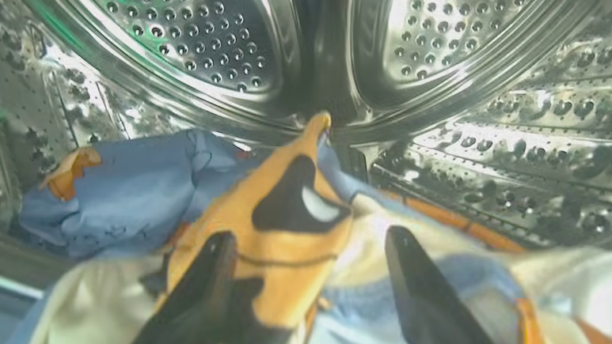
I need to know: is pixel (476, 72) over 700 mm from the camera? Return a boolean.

False

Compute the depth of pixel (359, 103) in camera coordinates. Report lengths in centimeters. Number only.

38.7

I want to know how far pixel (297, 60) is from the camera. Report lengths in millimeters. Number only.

376

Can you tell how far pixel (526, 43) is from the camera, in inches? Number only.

12.6

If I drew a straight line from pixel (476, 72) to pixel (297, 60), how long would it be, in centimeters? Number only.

16.4

